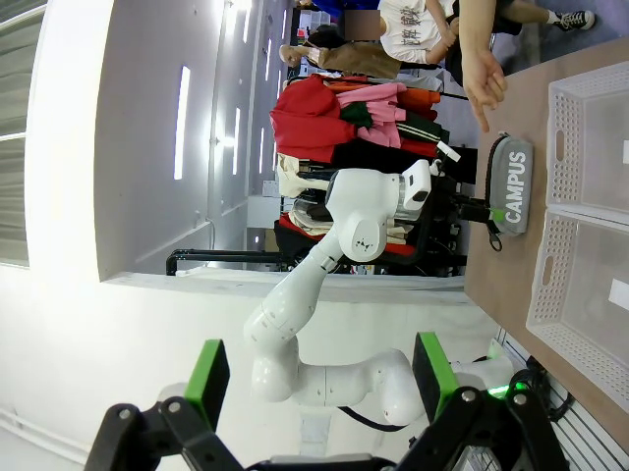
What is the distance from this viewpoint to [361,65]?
2667 millimetres

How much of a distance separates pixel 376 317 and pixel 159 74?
7.653ft

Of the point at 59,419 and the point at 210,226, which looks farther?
the point at 210,226

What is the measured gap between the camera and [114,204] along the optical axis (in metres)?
1.979

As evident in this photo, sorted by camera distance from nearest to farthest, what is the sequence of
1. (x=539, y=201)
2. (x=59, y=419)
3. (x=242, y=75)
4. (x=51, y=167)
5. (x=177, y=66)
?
(x=539, y=201) → (x=51, y=167) → (x=59, y=419) → (x=177, y=66) → (x=242, y=75)

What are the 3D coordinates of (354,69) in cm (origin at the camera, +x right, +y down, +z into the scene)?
(32.5, -143.2, 270.8)

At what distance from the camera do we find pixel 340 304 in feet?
6.168

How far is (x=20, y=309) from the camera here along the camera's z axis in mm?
1832

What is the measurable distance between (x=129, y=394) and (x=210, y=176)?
2.641 m

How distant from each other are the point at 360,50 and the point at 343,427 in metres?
2.772

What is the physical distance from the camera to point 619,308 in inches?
14.98

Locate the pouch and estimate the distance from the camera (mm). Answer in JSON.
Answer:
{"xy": [513, 186], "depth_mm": 662}

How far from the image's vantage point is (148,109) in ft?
7.518

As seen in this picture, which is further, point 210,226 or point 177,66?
point 210,226

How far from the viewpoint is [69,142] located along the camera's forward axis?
5.462 feet

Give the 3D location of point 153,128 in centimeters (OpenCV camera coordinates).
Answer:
(-122.5, -86.3, 242.1)

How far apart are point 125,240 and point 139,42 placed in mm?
1366

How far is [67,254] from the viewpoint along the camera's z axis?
1.783 meters
